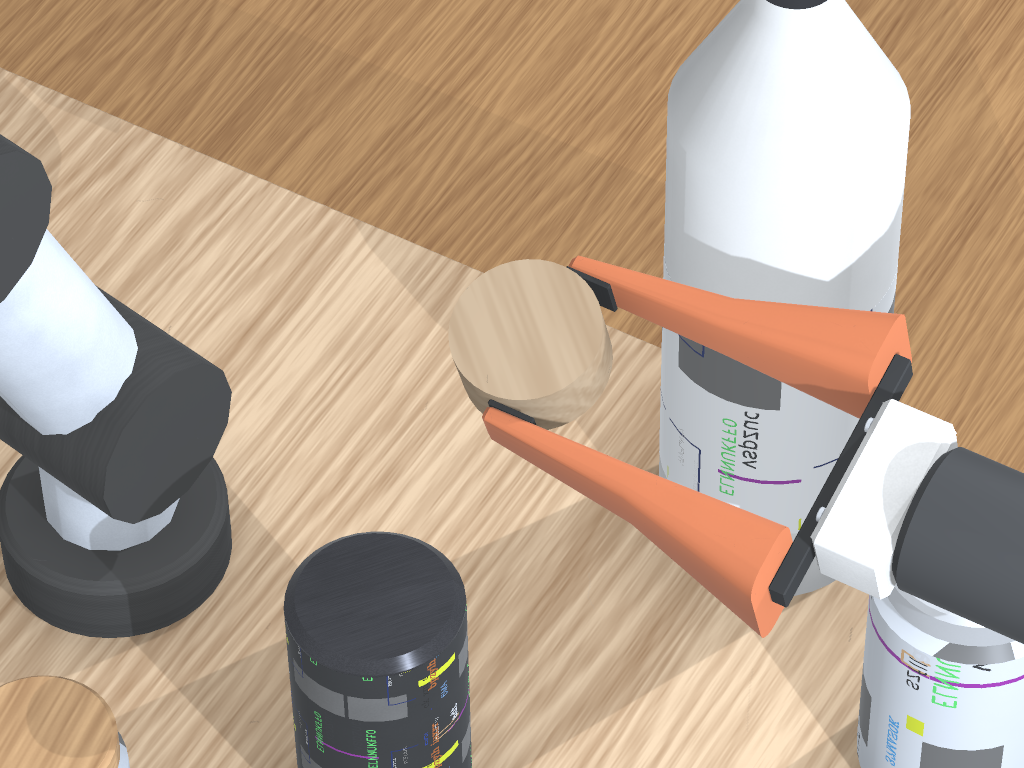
Input: Estimate how far the point at x=346, y=566 lies from the point at x=983, y=347 in the physical scene. Measure in metres.
Output: 1.09 m
Input: Seen from the camera, which is farther off, the cylinder near x=531, y=341 or the point at x=658, y=221?
Output: the point at x=658, y=221
Input: Checking: how far is the point at x=713, y=264 from my camera right now? Measure in metres.
Output: 1.51 m
Input: Which sits in front relative to the camera, the point at x=1003, y=710 or the point at x=654, y=338?
Output: the point at x=1003, y=710
Input: How far is it from the cylinder near x=531, y=341 over to the point at x=1003, y=710? Measure in metres.
Output: 0.27 m
Input: Distance from the point at x=307, y=545 to the point at x=713, y=264? Measure in metres.
Output: 0.24 m
Input: Could you estimate how far the point at x=307, y=545 is from the camera? Measure in metres.
Output: 1.67 m
Input: How far does the camera sit from the point at x=983, y=347? Measure in metres.
Output: 2.53 m
